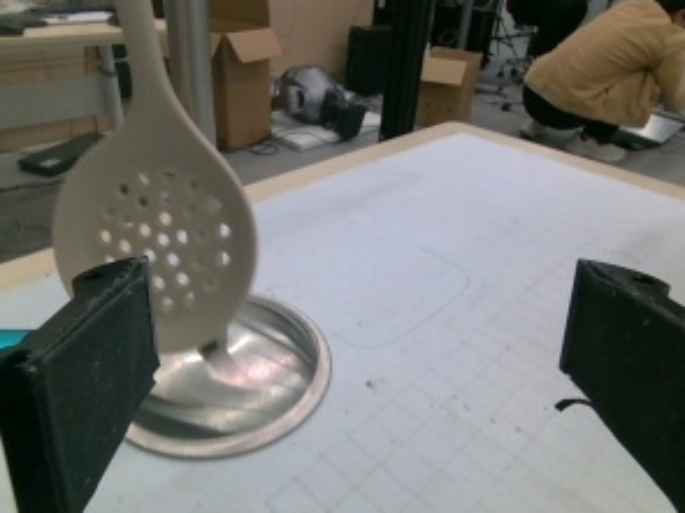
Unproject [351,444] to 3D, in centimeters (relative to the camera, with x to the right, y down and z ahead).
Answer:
(0.5, 10.3, 27.7)

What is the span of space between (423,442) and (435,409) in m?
0.026

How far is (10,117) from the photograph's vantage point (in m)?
1.634

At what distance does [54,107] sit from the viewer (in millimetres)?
1722

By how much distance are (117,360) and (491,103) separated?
3.703m

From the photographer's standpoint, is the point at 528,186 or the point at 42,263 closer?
the point at 42,263

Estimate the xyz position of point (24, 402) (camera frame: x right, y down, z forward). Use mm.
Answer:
(-39, 18, 58)

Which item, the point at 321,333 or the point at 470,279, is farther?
the point at 470,279

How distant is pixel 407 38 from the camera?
4.889 feet

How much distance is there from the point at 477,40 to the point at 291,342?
3899mm

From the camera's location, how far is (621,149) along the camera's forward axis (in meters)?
2.748

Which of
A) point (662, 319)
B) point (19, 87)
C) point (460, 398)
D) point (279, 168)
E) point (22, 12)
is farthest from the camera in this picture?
point (279, 168)

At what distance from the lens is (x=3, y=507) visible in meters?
0.226

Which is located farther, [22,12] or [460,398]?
[22,12]

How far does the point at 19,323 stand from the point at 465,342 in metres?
0.310

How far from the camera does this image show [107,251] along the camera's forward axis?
21.2 cm

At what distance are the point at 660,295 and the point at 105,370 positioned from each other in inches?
3.46

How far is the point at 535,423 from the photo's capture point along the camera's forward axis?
0.300 m

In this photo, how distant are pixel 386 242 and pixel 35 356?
1.361 ft

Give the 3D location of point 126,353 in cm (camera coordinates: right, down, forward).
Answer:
(-3.6, 1.6, 8.2)

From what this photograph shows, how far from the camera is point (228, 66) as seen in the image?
7.062ft

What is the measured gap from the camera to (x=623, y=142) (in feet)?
9.447

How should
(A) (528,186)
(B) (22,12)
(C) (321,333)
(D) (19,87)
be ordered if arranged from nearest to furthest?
(C) (321,333) → (A) (528,186) → (B) (22,12) → (D) (19,87)
